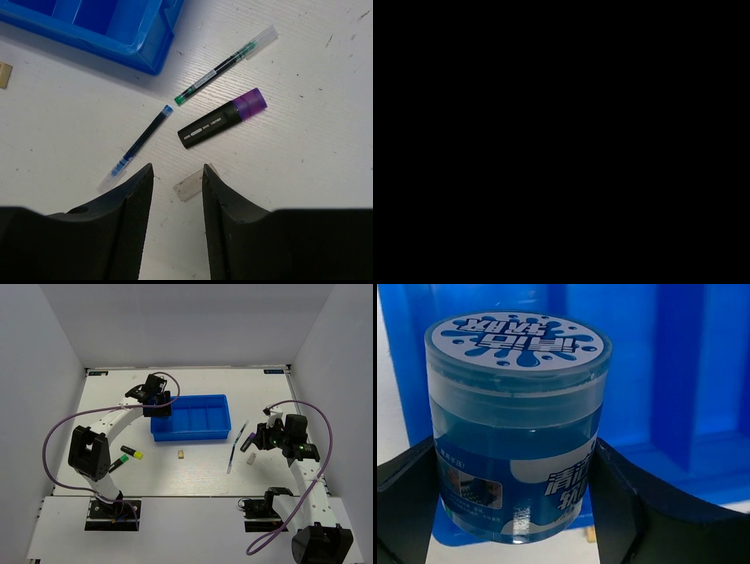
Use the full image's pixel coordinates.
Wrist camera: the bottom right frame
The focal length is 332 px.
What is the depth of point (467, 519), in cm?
12.0
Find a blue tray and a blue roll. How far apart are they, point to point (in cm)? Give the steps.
Blue tray: at (685, 327), depth ≈ 22.1 cm
Blue roll: at (517, 412), depth ≈ 9.4 cm
Difference across the image ≈ 12.2 cm
Depth difference = 22.1 - 9.4 = 12.7 cm
Distance = √(difference across the image² + depth difference²) = √(12.2² + 12.7²) = 17.6 cm
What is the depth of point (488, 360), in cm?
9.4
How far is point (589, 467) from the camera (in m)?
0.128
